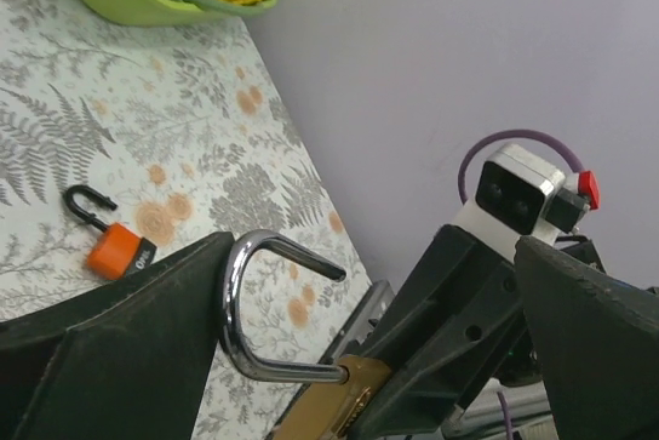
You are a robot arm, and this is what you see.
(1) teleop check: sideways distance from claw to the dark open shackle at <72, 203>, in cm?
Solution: 24.2 centimeters to the left
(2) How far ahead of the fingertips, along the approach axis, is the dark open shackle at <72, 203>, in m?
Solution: 0.146 meters
